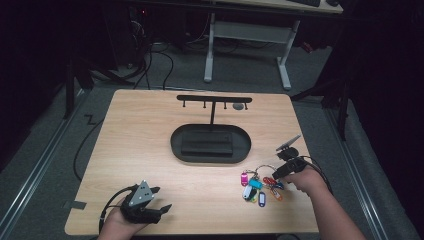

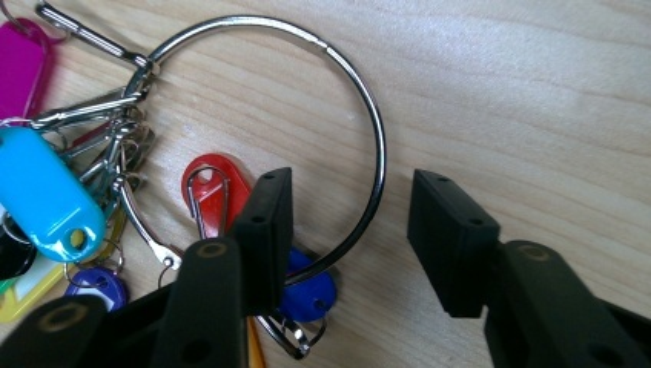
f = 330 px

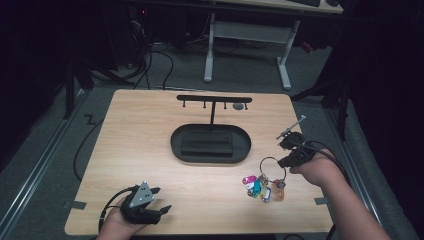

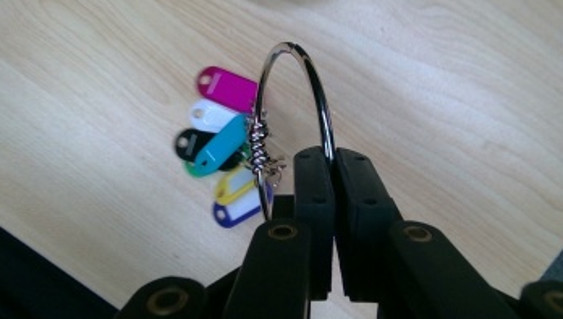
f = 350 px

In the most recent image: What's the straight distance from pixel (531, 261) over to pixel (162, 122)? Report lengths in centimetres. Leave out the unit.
27.1
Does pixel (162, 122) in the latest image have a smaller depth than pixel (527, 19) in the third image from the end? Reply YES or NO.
NO
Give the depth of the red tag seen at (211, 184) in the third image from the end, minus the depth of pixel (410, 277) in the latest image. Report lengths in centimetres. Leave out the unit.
4.5
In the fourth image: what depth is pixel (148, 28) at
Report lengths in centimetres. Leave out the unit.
23.5
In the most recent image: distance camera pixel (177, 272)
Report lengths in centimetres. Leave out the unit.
24.2
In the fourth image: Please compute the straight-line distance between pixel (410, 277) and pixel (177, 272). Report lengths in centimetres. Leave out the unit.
21.2
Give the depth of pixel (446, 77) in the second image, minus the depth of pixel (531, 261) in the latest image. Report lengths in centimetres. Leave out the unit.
-13.0
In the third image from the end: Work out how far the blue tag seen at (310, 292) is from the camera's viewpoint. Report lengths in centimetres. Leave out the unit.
11.1
